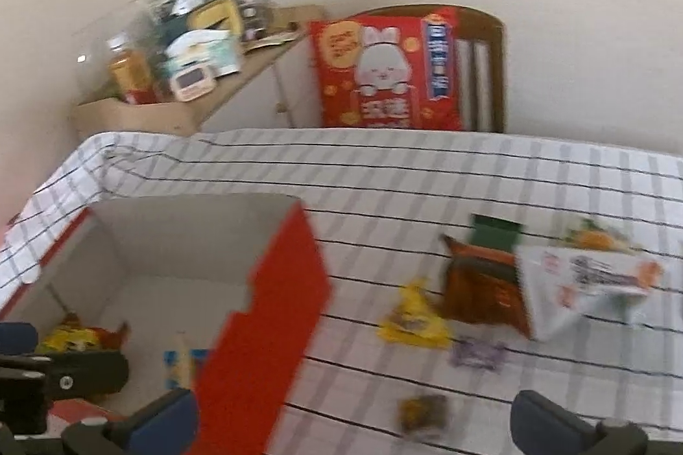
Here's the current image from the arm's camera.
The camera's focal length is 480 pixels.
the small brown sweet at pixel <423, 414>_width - 0.04 metres
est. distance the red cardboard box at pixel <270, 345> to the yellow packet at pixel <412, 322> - 0.11 metres
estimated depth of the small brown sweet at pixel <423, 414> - 0.32 metres
